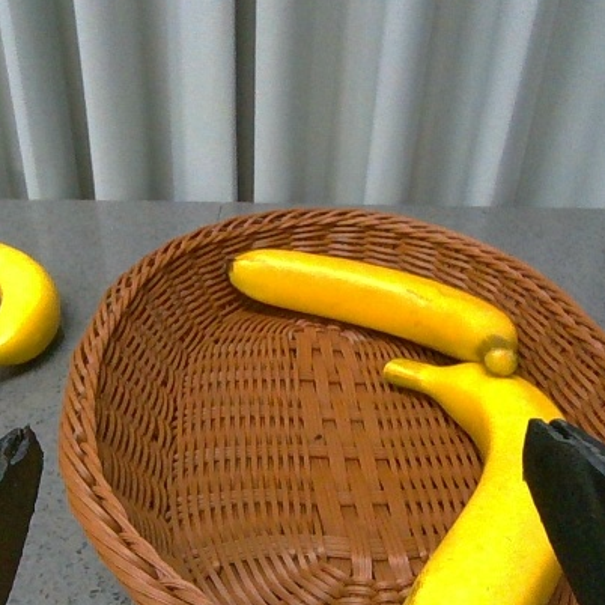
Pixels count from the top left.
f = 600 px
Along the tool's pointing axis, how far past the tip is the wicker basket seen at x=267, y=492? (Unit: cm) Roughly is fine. 12 centimetres from the fingertips.
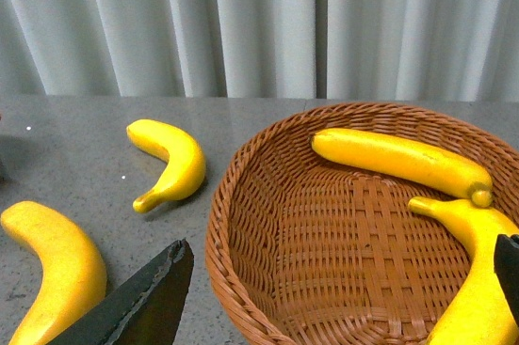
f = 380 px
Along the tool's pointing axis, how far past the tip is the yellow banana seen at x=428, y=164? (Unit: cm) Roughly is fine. 22 centimetres from the fingertips.
